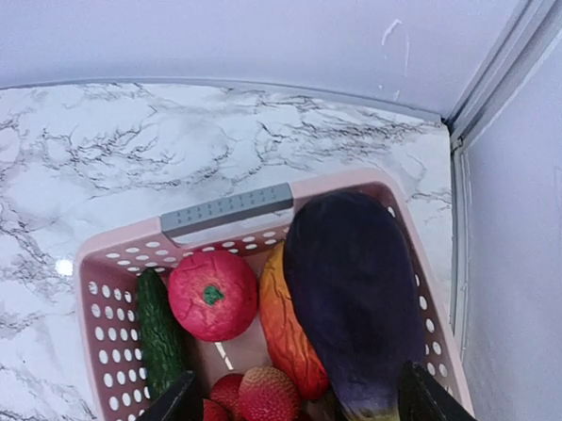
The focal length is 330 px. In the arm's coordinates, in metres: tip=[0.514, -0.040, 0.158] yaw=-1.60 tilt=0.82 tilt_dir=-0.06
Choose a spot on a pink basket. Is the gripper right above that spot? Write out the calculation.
Pink basket: at (109, 261)
Spot straight below the gripper: (290, 366)
Gap right in the picture: about -0.120 m
Gap up in the picture: about 0.061 m
Picture right, in the arm's axes = (cos(yaw), sin(yaw)) = (cos(-1.60), sin(-1.60)) = (-0.029, -1.000)
Picture up, in the arm's axes = (-sin(yaw), cos(yaw)) = (1.000, -0.029)
Move = gap right * picture right + gap up * picture up = -0.120 * (-0.029, -1.000) + 0.061 * (1.000, -0.029) = (0.064, 0.118) m
Goal = tip + move = (0.514, -0.040) + (0.064, 0.118) = (0.578, 0.078) m
Distance to move = sqrt(0.064^2 + 0.118^2) = 0.134 m
Lined up (within 0.02 m)? 0.134 >= 0.02, so no
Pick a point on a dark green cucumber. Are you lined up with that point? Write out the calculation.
Dark green cucumber: at (162, 333)
Spot straight below the gripper: (290, 366)
Gap right in the picture: about -0.087 m
Gap up in the picture: about 0.017 m
Picture right, in the arm's axes = (cos(yaw), sin(yaw)) = (cos(-1.60), sin(-1.60)) = (-0.029, -1.000)
Picture up, in the arm's axes = (-sin(yaw), cos(yaw)) = (1.000, -0.029)
Move = gap right * picture right + gap up * picture up = -0.087 * (-0.029, -1.000) + 0.017 * (1.000, -0.029) = (0.020, 0.087) m
Goal = tip + move = (0.514, -0.040) + (0.020, 0.087) = (0.534, 0.047) m
Distance to move = sqrt(0.020^2 + 0.087^2) = 0.089 m
Lined up (within 0.02 m)? 0.089 >= 0.02, so no
